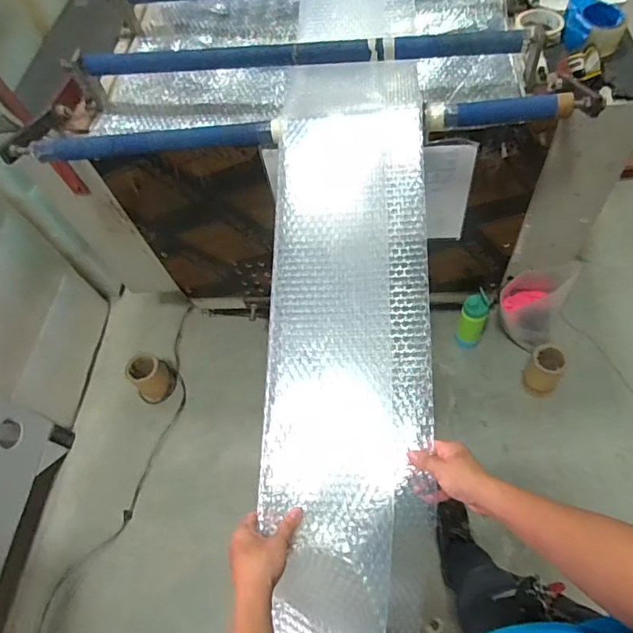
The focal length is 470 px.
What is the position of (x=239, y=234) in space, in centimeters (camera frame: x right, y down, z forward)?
(-19.2, -20.8, 121.7)

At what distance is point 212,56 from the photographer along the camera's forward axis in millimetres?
1021

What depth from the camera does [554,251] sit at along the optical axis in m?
1.16

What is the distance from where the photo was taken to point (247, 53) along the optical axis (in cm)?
101.1

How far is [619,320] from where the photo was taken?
1.41 meters

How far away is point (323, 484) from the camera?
23.58 inches

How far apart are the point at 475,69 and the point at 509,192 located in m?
0.26

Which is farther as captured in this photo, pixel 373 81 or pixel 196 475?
pixel 196 475

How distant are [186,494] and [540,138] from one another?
1265 millimetres

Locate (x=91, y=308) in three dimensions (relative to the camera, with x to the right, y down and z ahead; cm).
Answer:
(-72.2, -2.4, 157.8)

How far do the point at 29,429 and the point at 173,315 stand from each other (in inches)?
21.18

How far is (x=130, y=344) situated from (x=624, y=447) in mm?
1498

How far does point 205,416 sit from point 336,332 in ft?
3.02

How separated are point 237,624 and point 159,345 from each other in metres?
1.18

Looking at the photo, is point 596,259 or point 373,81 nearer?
point 373,81

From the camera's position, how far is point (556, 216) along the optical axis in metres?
1.07

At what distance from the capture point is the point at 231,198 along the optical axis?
1.12 m

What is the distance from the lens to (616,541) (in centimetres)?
34.9

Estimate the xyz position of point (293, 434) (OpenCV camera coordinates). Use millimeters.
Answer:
(-29, 157, 618)

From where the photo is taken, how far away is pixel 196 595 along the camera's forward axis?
49.90 inches

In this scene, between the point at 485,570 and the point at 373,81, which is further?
the point at 373,81

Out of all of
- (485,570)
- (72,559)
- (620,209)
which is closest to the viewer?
(485,570)

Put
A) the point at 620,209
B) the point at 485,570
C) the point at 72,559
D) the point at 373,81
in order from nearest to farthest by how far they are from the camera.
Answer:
1. the point at 485,570
2. the point at 373,81
3. the point at 72,559
4. the point at 620,209
